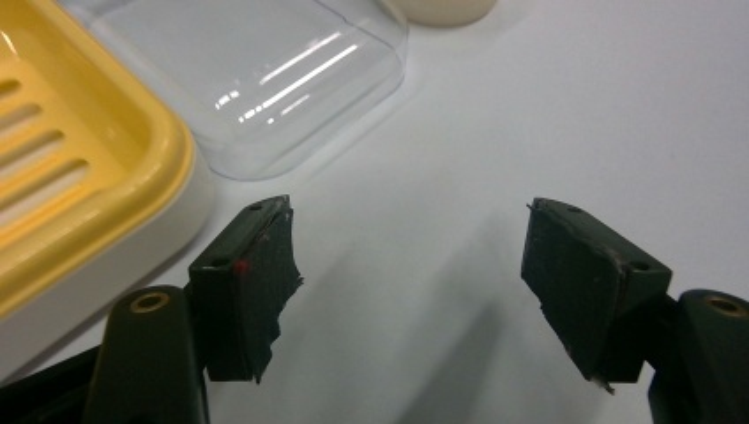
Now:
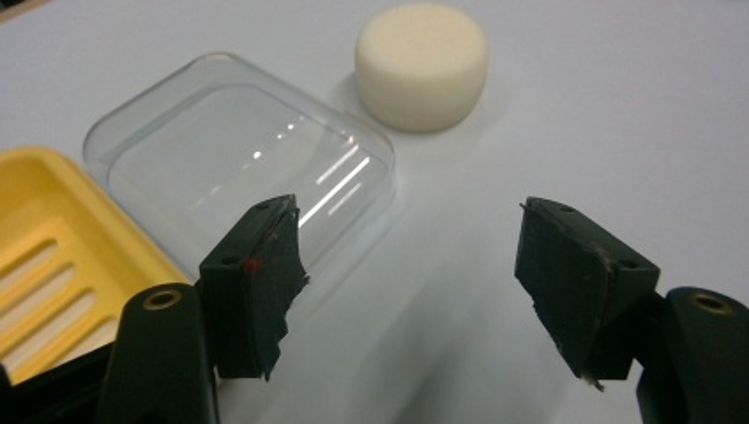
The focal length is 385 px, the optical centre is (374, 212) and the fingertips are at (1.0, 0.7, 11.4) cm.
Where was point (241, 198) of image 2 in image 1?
[235, 67]
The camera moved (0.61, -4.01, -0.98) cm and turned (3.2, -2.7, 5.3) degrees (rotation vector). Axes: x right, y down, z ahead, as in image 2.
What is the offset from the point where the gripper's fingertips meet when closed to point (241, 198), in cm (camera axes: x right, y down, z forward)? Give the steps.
Match in image 1: (235, 67)
Lens distortion: small
Corrected for the turn = (235, 67) rotated by (-3.2, 2.7, -5.3) degrees = (246, 105)
Parallax in y = 105 - 198 = -93 px
Pixels from centre = 105 - 212 = -107 px
Depth = (focal length * move down - pixels from centre * move ahead) / parallax = (385 * (-4.01) - (-107) * (-0.98)) / (-93) = (-1543.85 - 104.86) / (-93) = -1648.71 / (-93) = 17.7 cm
Right of the camera = (x - centre x) * depth / focal length = (241 - 374) * 17.7 / 385 = -6.1 cm
Down from the camera = (y - centre y) * depth / focal length = (198 - 212) * 17.7 / 385 = -0.6 cm
From the fingertips = (right, down, depth) - fingertips = (-6.1, -0.6, 17.7) - (1.0, 0.7, 11.4) = (-7.1, -1.3, 6.3) cm
Is that point where the fingertips would close? no
